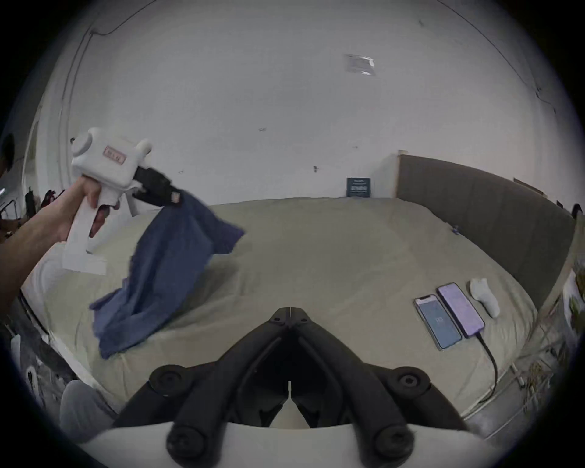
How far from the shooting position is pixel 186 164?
104.5 centimetres

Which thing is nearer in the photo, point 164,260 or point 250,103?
point 164,260

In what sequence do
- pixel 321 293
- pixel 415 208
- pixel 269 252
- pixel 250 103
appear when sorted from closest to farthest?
pixel 321 293 < pixel 269 252 < pixel 415 208 < pixel 250 103

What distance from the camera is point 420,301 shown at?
30.8 centimetres

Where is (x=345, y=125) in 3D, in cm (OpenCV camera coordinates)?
(34.1, -70.6, 95.4)

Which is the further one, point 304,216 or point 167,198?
point 304,216

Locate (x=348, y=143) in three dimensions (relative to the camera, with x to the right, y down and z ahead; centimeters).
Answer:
(36.6, -59.9, 100.6)

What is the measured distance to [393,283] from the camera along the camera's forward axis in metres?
0.372

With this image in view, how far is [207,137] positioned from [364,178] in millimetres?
1131

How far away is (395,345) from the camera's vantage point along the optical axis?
0.235 meters

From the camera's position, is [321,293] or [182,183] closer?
[321,293]

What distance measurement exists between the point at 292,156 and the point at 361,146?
1.555 feet

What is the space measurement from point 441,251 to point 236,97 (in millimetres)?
1350

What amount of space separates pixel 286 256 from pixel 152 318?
392mm

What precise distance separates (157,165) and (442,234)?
5.943ft

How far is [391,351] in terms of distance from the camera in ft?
0.748

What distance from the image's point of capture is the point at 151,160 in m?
1.002

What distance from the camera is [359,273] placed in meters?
0.418

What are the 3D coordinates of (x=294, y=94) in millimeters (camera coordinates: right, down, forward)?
(12, -885, 862)

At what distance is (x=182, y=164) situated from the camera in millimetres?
1041

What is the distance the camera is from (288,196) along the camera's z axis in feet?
3.823

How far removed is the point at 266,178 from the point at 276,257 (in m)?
0.765

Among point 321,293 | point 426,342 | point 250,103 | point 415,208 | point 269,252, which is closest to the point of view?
point 426,342
